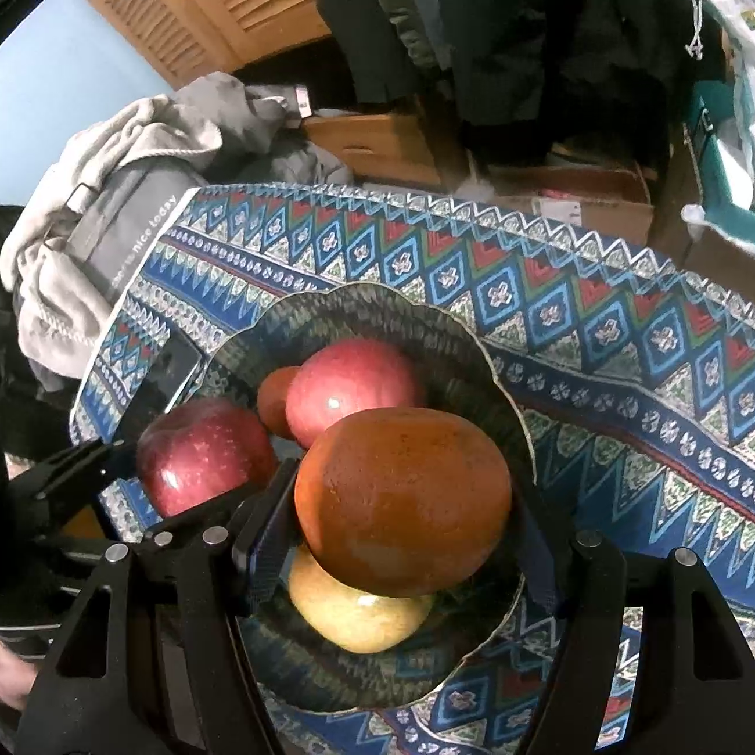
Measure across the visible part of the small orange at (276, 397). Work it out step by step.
Actual span ≈ 4.2 cm
Edges: (274, 434), (279, 368)
Apparent span = sqrt((279 - 274)^2 + (434 - 368)^2) = 66 px
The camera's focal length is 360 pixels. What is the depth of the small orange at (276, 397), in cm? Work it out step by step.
Depth = focal length * actual span / apparent span = 360 * 4.2 / 66 = 22.9 cm
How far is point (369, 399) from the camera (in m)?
0.161
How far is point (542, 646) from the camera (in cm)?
12.3
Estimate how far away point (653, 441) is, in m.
0.137
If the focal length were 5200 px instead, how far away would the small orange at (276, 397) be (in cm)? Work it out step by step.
Depth = focal length * actual span / apparent span = 5200 * 4.2 / 66 = 330.9 cm
